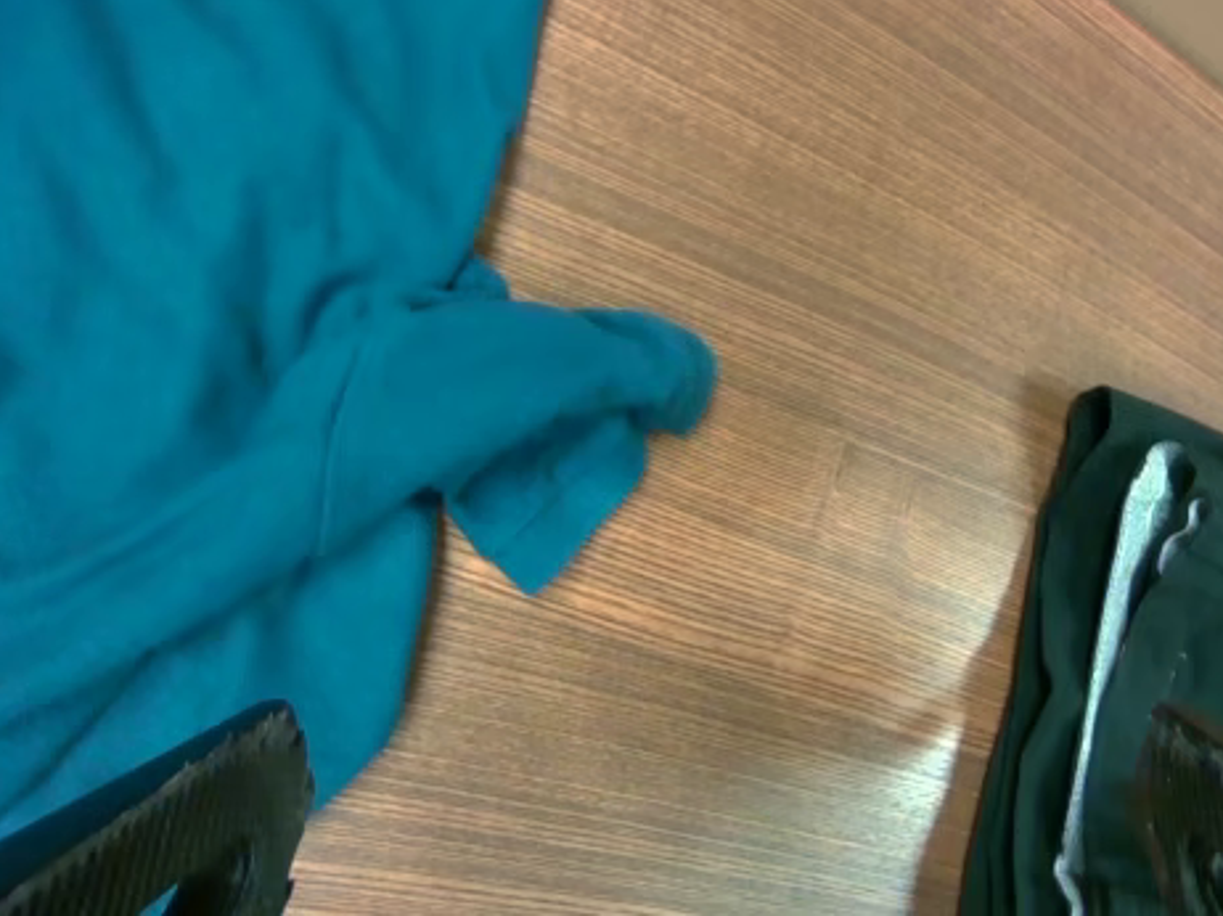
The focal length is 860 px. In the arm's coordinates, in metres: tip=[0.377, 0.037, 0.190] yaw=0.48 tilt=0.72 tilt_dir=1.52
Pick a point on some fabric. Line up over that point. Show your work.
Fabric: at (218, 364)
Going straight down, the gripper lands at: (472, 626)
Gap right in the image ≈ -0.077 m
Gap up in the image ≈ 0.076 m
Image right, in the arm's axes = (cos(yaw), sin(yaw)) = (cos(0.48), sin(0.48)) = (0.887, 0.462)
Image up, in the arm's axes = (-sin(yaw), cos(yaw)) = (-0.462, 0.887)
Move = gap right · image right + gap up · image up = -0.077 · (0.887, 0.462) + 0.076 · (-0.462, 0.887) = (-0.103, 0.032) m
New position = tip + move = (0.377, 0.037) + (-0.103, 0.032) = (0.274, 0.069) m
Distance to move = √((-0.103)² + 0.032²) = 0.108 m
Lined up before the move (within 0.02 m)? 0.108 ≥ 0.02, so no
